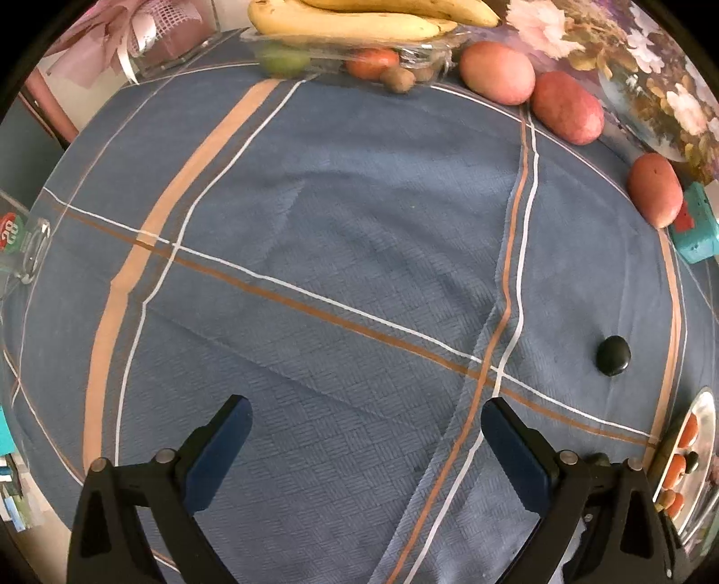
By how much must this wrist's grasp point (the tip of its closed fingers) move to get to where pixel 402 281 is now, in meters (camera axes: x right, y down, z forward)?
(0.019, -0.052, 0.003)

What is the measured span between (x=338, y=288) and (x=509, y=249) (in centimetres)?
9.9

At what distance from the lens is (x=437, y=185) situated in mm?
145

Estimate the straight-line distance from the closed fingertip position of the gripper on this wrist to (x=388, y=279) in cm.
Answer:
5.4

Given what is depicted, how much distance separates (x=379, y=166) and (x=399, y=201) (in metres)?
0.03

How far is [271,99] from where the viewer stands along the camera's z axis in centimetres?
16.2

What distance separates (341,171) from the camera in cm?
14.6

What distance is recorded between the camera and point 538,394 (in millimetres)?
123

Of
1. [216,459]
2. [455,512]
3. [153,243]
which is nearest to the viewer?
[216,459]

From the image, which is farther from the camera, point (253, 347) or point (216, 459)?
point (253, 347)

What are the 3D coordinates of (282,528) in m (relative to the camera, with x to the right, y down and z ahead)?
(-0.041, 0.109, 0.106)

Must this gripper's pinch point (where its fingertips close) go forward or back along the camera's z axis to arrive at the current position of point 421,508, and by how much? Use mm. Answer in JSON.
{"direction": "back", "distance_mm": 19}

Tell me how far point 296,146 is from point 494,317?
0.16 meters

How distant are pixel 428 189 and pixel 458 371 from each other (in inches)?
4.01

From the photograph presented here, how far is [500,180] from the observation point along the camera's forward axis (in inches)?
5.82

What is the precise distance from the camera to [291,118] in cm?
15.6

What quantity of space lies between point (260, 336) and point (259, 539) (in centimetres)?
11.3

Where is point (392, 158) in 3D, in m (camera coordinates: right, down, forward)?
(0.018, -0.096, 0.148)

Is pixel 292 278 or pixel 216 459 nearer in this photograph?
pixel 216 459

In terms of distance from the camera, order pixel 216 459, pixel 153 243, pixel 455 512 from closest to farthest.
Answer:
pixel 216 459
pixel 455 512
pixel 153 243

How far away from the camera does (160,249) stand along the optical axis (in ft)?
0.44

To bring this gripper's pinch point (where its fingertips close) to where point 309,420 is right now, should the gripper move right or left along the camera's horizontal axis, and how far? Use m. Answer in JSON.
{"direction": "left", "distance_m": 0.025}

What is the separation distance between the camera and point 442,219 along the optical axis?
14.1cm

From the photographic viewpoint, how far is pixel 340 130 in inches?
6.02

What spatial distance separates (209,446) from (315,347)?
0.07 m

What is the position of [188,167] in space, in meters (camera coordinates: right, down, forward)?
(-0.125, -0.106, 0.147)

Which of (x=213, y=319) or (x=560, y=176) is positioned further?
(x=560, y=176)
